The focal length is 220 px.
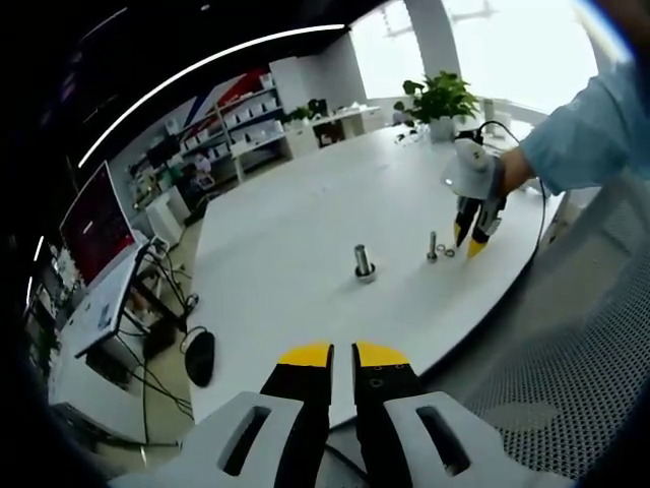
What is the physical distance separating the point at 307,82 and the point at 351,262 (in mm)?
5578

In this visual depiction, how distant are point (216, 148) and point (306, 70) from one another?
2936 millimetres

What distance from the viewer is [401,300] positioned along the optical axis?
32.2cm

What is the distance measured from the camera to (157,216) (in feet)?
8.027

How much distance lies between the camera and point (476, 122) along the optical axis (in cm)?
88.5

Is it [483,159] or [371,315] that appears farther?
[371,315]

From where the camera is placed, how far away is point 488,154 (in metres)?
0.202

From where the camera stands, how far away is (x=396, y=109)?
89.0 centimetres

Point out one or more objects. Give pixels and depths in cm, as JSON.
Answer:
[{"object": "potted plant", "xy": [438, 101], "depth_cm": 72.8}]

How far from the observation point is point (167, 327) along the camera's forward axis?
1506 millimetres

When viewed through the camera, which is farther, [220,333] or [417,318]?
[220,333]

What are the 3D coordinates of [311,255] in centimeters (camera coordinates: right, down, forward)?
(-5.6, 1.6, 46.2)

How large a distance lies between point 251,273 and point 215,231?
1.250ft

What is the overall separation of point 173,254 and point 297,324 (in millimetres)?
3373

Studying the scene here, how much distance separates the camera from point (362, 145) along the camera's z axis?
3.428 feet

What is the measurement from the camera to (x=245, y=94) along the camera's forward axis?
12.713 ft

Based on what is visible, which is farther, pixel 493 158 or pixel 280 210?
pixel 280 210

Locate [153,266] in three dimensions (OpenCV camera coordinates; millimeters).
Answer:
(-2077, 211, 1774)
